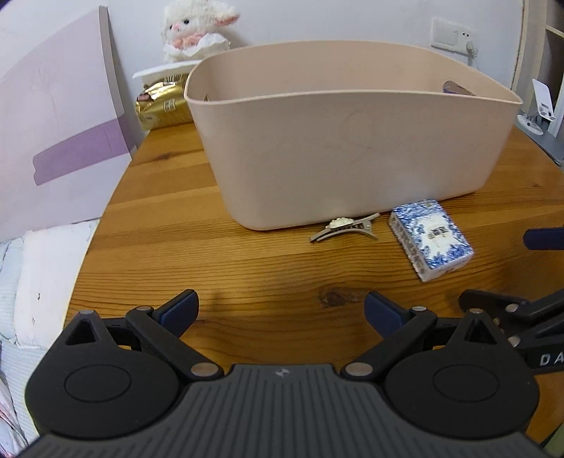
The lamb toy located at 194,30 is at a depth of 36.1 centimeters.
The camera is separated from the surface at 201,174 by 28.6 centimeters.
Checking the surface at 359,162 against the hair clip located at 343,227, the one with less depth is the surface at 359,162.
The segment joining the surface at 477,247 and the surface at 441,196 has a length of 5.9 centimeters.
